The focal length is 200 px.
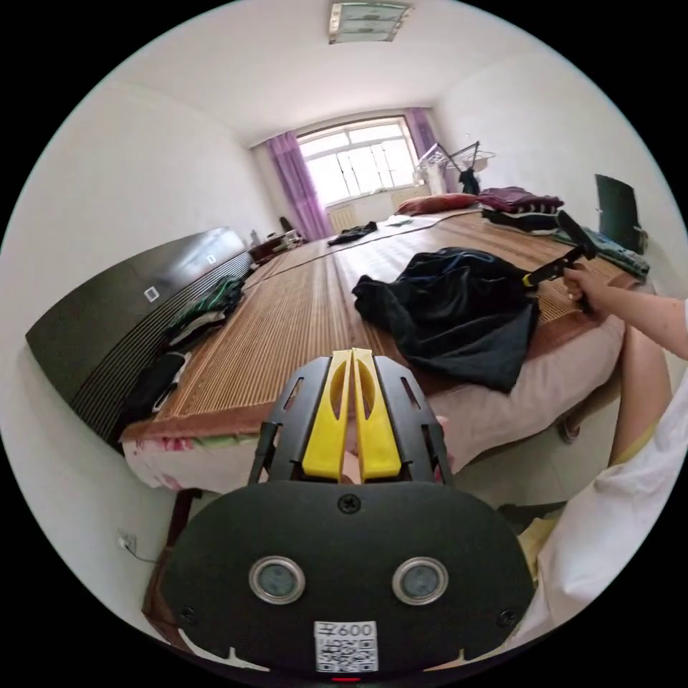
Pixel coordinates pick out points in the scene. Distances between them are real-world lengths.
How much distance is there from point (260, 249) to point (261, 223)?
1.289m

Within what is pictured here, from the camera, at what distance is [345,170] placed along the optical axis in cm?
359.3

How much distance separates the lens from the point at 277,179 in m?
3.419

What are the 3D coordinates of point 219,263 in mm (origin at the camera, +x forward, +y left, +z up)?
(1564, 1197, 801)

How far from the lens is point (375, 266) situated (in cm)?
77.4

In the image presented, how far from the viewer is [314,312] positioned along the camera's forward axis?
61.0 centimetres

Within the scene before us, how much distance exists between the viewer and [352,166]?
11.645 ft

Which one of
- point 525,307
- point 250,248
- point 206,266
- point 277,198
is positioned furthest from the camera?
point 277,198

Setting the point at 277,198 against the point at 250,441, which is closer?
the point at 250,441

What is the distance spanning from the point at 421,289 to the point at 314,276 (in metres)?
0.641

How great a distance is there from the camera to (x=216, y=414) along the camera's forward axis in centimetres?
36.5

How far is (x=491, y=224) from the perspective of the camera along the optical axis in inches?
30.69

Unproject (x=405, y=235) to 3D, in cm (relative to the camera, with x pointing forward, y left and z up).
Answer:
(107.2, -34.1, 68.0)

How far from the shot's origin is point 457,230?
87.4cm

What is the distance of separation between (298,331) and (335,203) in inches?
190.48

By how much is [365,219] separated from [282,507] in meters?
5.232

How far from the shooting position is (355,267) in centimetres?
83.4

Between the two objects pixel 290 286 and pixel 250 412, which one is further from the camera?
pixel 290 286

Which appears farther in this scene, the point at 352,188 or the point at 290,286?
the point at 352,188

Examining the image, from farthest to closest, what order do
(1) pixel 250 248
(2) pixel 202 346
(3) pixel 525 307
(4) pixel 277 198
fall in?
(4) pixel 277 198
(1) pixel 250 248
(2) pixel 202 346
(3) pixel 525 307

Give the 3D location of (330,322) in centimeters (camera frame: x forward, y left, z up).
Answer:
(53.3, 4.6, 7.1)

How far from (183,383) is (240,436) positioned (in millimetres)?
408

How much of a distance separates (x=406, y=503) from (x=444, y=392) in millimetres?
262
